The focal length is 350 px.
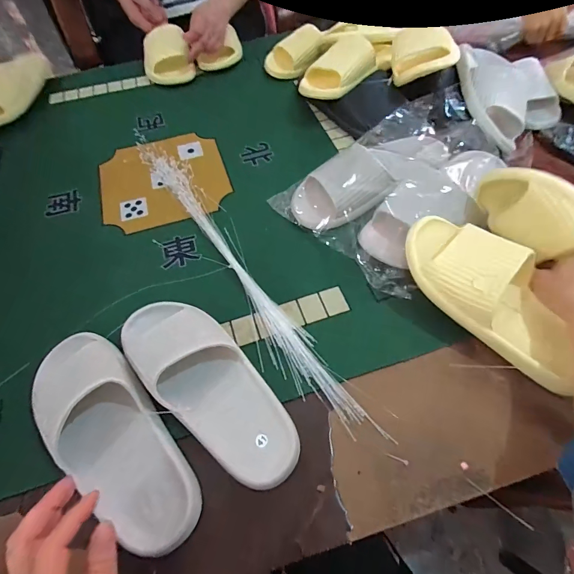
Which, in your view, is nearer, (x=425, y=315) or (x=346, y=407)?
(x=346, y=407)

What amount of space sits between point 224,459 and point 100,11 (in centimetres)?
126.4

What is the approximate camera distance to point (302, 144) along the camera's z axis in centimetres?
64.7

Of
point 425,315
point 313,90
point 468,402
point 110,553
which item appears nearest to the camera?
point 110,553

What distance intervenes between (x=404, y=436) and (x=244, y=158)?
521mm

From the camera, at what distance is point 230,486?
0.356 meters

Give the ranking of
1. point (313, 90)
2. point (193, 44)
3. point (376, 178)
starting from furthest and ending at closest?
point (193, 44)
point (313, 90)
point (376, 178)

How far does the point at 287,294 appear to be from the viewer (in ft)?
1.540

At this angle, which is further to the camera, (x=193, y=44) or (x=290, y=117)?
(x=193, y=44)

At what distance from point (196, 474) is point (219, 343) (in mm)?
136

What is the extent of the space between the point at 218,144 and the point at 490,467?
64.9cm

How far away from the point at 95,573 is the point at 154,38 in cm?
97.7

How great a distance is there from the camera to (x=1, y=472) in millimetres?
390

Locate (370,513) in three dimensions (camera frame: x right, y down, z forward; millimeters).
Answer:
(81, 220, 336)

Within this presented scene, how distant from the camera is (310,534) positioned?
0.331 meters

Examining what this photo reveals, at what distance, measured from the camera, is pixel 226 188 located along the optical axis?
0.597 meters

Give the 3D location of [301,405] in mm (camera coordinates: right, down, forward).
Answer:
(16, 134, 391)

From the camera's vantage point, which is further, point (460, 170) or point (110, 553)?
point (460, 170)

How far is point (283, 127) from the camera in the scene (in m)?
0.678

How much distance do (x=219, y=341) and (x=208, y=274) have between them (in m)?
0.127

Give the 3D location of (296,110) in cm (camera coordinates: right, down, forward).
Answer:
(2.0, -35.7, 70.2)

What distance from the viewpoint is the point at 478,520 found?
75.6cm

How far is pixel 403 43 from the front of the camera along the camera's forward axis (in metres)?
0.654
